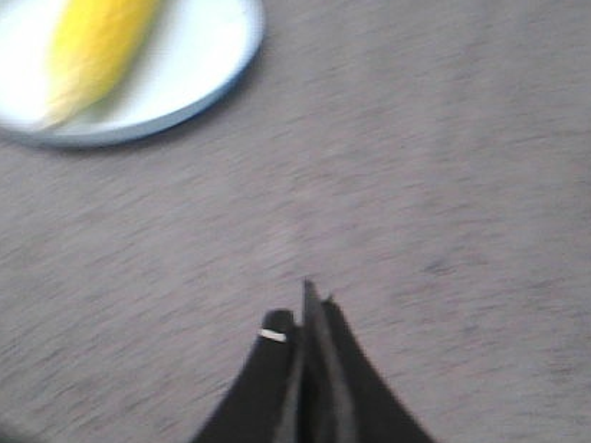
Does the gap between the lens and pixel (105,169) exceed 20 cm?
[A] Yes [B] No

A

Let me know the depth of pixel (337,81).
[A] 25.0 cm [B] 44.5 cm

B

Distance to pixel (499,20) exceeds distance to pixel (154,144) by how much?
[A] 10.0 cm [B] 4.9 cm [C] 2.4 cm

A

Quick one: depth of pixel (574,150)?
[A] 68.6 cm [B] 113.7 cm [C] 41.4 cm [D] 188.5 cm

C

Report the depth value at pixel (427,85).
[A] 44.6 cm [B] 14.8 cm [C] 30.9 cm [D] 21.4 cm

A

